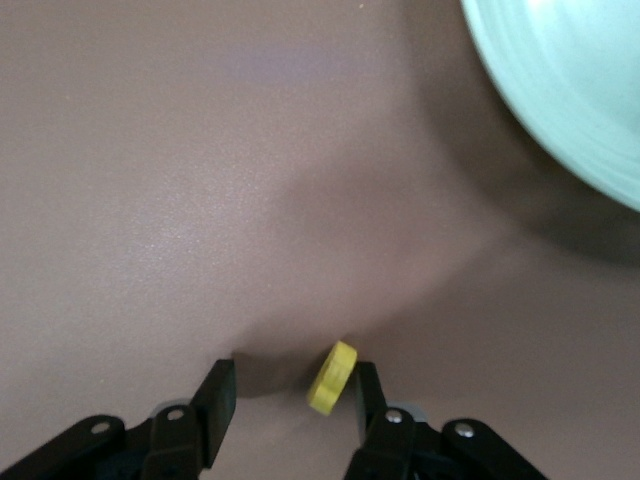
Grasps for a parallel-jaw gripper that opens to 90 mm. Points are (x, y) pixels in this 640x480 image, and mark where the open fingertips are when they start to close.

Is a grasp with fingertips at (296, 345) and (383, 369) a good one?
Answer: Yes

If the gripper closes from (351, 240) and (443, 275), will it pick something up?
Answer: No

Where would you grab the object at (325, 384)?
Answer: [[298, 352], [369, 388]]

